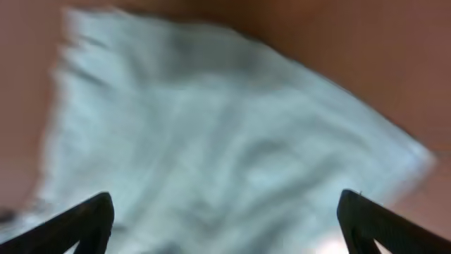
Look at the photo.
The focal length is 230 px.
* **forward gap from the gripper tips along the gripper's pointing direction to the fabric at [224, 142] (inches):** 4
